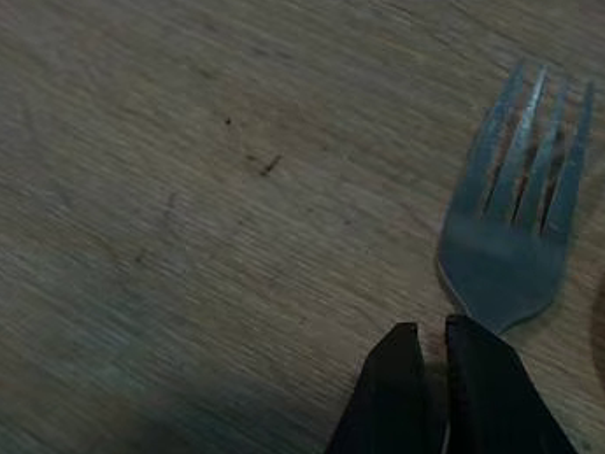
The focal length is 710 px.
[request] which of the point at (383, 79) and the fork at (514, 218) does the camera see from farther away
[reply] point at (383, 79)
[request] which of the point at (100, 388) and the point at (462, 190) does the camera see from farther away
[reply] point at (462, 190)
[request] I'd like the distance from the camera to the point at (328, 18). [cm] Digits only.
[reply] 15.6
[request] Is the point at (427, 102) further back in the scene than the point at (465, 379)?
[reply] yes
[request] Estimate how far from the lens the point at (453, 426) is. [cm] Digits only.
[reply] 8.6
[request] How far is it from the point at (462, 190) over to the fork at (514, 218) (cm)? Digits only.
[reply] 1.1
